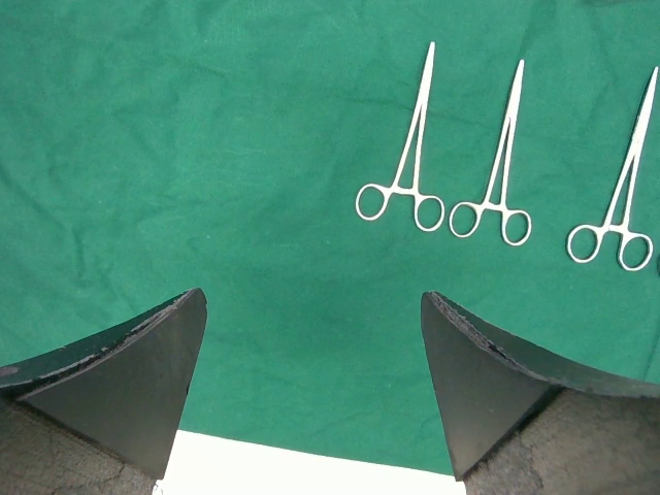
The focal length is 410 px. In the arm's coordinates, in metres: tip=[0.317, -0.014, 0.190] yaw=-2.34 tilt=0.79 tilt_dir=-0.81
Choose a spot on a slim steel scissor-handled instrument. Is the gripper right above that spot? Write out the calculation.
Slim steel scissor-handled instrument: pixel (631, 165)
Going straight down, the gripper lands at: (315, 252)
Offset right in the image ~ 0.251 m
Offset up in the image ~ 0.071 m
Image right, in the arm's axes = (cos(yaw), sin(yaw)) = (cos(-2.34), sin(-2.34)) = (-0.696, -0.718)
Image up, in the arm's axes = (-sin(yaw), cos(yaw)) = (0.718, -0.696)
Move = offset right * image right + offset up * image up = 0.251 * (-0.696, -0.718) + 0.071 * (0.718, -0.696) = (-0.124, -0.230) m
New position = tip + move = (0.317, -0.014) + (-0.124, -0.230) = (0.193, -0.244) m
Length of the move = sqrt((-0.124)**2 + (-0.230)**2) = 0.261 m
Lined up (within 0.02 m)? 0.261 >= 0.02, so no
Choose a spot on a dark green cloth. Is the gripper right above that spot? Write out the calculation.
Dark green cloth: pixel (193, 143)
Going straight down, the gripper lands at: (315, 252)
Offset right in the image ~ -0.093 m
Offset up in the image ~ 0.083 m
Image right, in the arm's axes = (cos(yaw), sin(yaw)) = (cos(-2.34), sin(-2.34)) = (-0.696, -0.718)
Image up, in the arm's axes = (-sin(yaw), cos(yaw)) = (0.718, -0.696)
Move = offset right * image right + offset up * image up = -0.093 * (-0.696, -0.718) + 0.083 * (0.718, -0.696) = (0.124, 0.009) m
New position = tip + move = (0.317, -0.014) + (0.124, 0.009) = (0.441, -0.005) m
Length of the move = sqrt(0.124**2 + 0.009**2) = 0.124 m
Lined up (within 0.02 m)? 0.124 >= 0.02, so no
